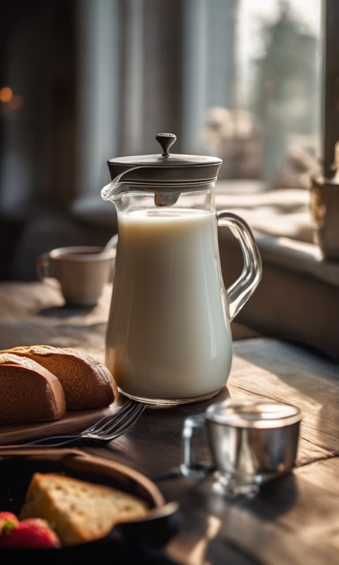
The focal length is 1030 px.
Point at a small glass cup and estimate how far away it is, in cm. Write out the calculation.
Location: (243, 444)
Edge pixels: (181, 463), (299, 427)
Apparent size = √((299 - 181)² + (463 - 427)²) = 123 px
Actual size ≈ 9.5 cm
Distance from the camera = focal length × actual size / apparent size = 1030 × 9.5 / 123 = 79.6 cm
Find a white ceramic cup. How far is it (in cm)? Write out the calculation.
Location: (78, 271)
Edge pixels: (36, 267), (111, 274)
Apparent size = √((111 - 36)² + (274 - 267)²) = 75 px
Actual size ≈ 10.5 cm
Distance from the camera = focal length × actual size / apparent size = 1030 × 10.5 / 75 = 144.2 cm
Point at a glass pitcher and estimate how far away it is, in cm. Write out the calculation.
Location: (173, 278)
Edge pixels: (171, 134), (173, 403)
Apparent size = √((173 - 171)² + (403 - 134)²) = 269 px
Actual size ≈ 24.6 cm
Distance from the camera = focal length × actual size / apparent size = 1030 × 24.6 / 269 = 94.2 cm
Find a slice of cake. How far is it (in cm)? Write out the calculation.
Location: (79, 506)
Edge pixels: (26, 499), (145, 516)
Apparent size = √((145 - 26)² + (516 - 499)²) = 120 px
Actual size ≈ 8.7 cm
Distance from the camera = focal length × actual size / apparent size = 1030 × 8.7 / 120 = 74.7 cm
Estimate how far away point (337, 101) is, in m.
1.277
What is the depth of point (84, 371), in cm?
93.9
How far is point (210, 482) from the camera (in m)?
0.815
